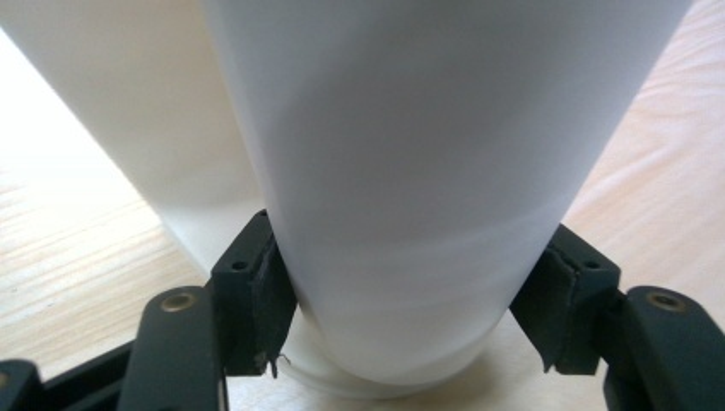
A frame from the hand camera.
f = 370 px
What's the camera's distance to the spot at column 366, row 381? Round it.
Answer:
About 10 centimeters.
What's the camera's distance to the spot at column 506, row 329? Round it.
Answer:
About 12 centimeters.
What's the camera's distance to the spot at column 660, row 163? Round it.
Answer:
About 17 centimeters.
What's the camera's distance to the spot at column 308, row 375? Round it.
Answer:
About 12 centimeters.
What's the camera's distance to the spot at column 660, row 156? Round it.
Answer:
About 17 centimeters.
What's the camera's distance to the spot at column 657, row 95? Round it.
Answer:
About 20 centimeters.
